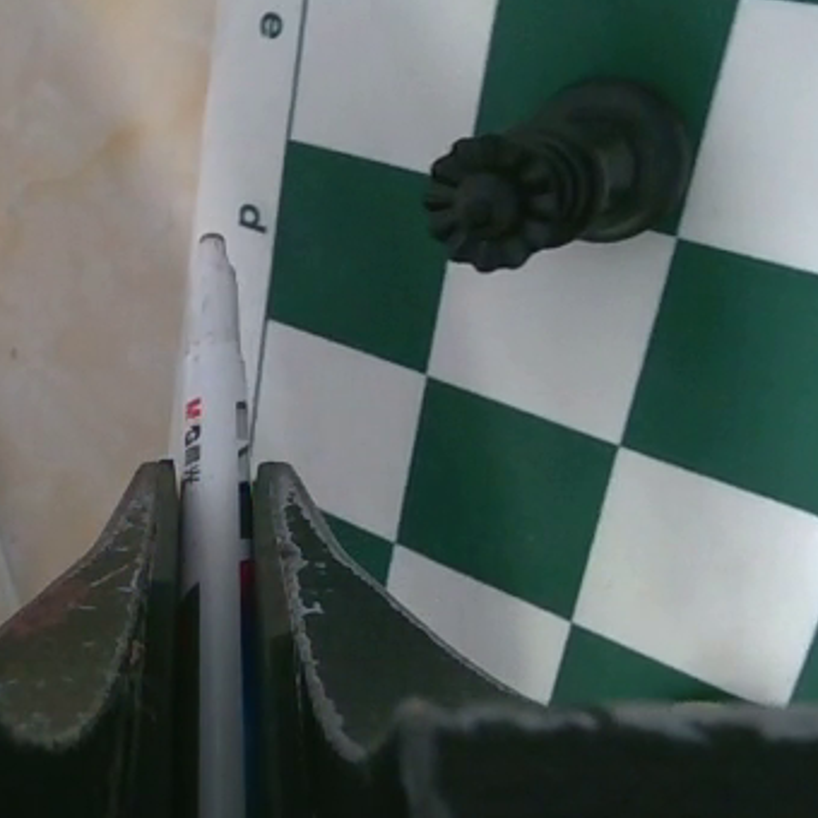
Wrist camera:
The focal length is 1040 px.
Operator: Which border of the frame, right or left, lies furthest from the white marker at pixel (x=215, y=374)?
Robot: right
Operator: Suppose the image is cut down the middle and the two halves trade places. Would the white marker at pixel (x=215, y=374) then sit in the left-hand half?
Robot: no
